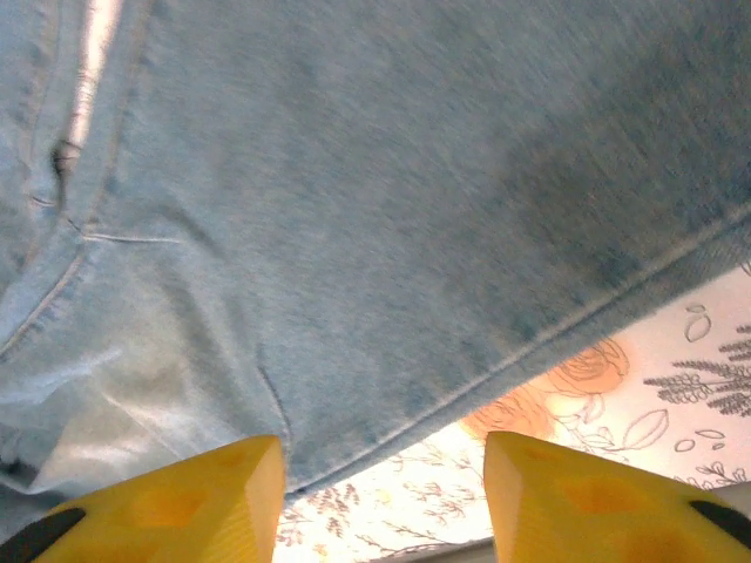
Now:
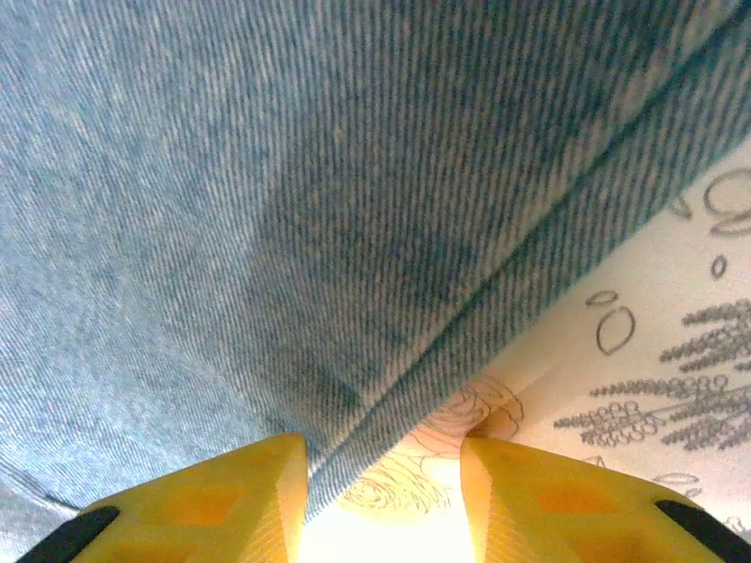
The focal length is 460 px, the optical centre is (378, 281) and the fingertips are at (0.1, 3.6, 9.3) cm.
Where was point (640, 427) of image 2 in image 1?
[697, 393]
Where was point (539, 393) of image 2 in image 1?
[641, 359]
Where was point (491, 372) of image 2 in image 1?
[617, 340]
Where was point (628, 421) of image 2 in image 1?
[690, 388]
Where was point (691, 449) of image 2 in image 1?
[724, 413]
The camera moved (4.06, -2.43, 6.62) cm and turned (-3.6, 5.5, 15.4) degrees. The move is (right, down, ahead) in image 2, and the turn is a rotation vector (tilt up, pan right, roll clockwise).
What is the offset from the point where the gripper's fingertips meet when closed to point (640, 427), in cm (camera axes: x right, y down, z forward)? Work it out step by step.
Match in image 1: (697, 393)
Lens distortion: small
Corrected for the turn = (697, 393) rotated by (3.6, -5.5, -15.4) degrees = (647, 281)
Shift in y = 281 - 427 = -146 px
Pixels from centre = 281 - 281 = 0 px
Depth = (focal length · move down - pixels from centre · move ahead) / shift = (460 · (-2.43) - 0 · 6.62) / (-146) = (-1117.8 - 0) / (-146) = -1117.8 / (-146) = 7.7 cm
Right of the camera = (x - centre x) · depth / focal length = (640 - 378) · 7.7 / 460 = 4.4 cm
Down from the camera = (y - centre y) · depth / focal length = (427 - 281) · 7.7 / 460 = 2.4 cm
From the fingertips = (right, down, depth) - fingertips = (4.4, 2.4, 7.7) - (0.1, 3.6, 9.3) = (4.3, -1.2, -1.6) cm
Between the fingers? maybe
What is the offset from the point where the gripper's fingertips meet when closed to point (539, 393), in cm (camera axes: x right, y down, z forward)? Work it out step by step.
Match in image 1: (641, 359)
Lens distortion: small
Corrected for the turn = (641, 359) rotated by (3.6, -5.5, -15.4) degrees = (592, 264)
Shift in y = 264 - 393 = -129 px
Pixels from centre = 264 - 281 = -17 px
Depth = (focal length · move down - pixels from centre · move ahead) / shift = (460 · (-2.43) - (-17) · 6.62) / (-129) = (-1117.8 - (-112.54)) / (-129) = -1005.26 / (-129) = 7.8 cm
Right of the camera = (x - centre x) · depth / focal length = (539 - 378) · 7.8 / 460 = 2.7 cm
Down from the camera = (y - centre y) · depth / focal length = (393 - 281) · 7.8 / 460 = 1.9 cm
From the fingertips = (right, down, depth) - fingertips = (2.7, 1.9, 7.8) - (0.1, 3.6, 9.3) = (2.6, -1.7, -1.5) cm
Between the fingers? no
